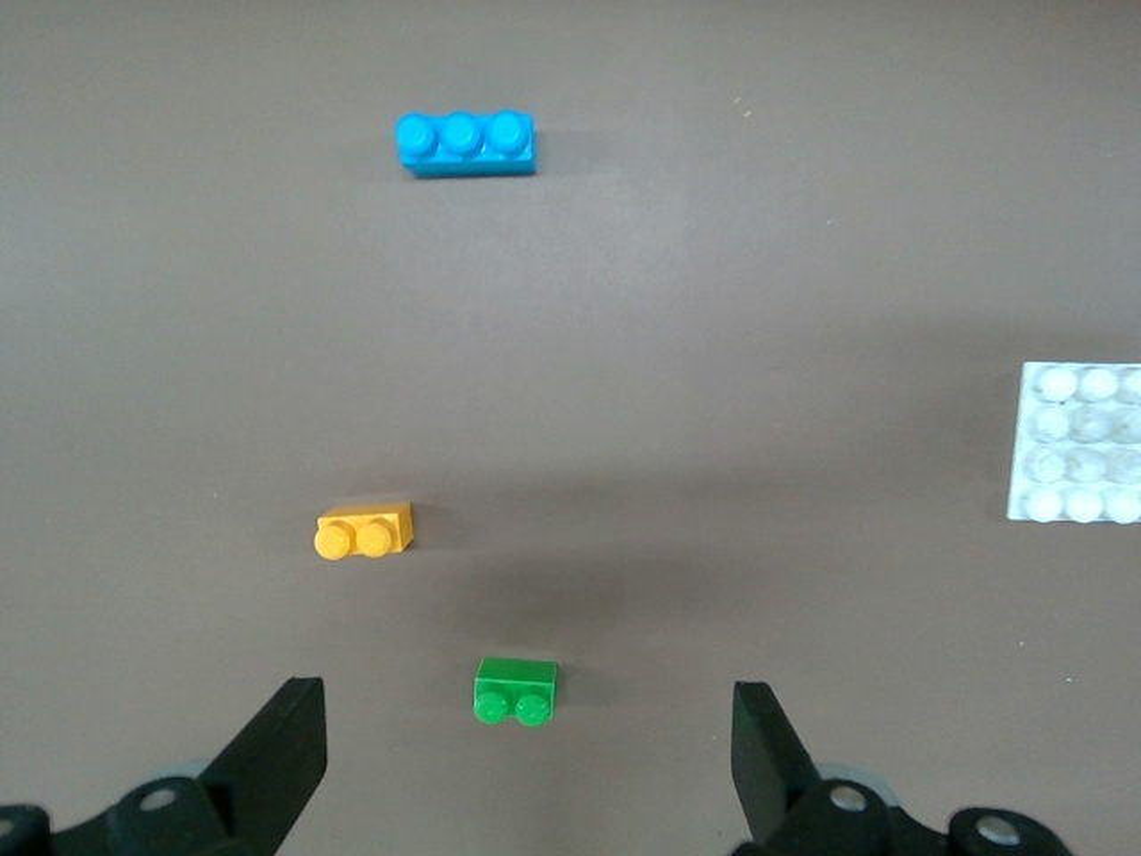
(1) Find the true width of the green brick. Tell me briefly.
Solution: The green brick has a width of 42 millimetres.
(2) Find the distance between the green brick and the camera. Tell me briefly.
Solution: The scene depth at the green brick is 548 millimetres.
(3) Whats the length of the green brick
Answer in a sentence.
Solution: The object referred to as the green brick is roughly 64 millimetres long.
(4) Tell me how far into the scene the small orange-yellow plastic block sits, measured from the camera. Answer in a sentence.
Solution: From the viewpoint of this photo, the small orange-yellow plastic block is 522 millimetres away.
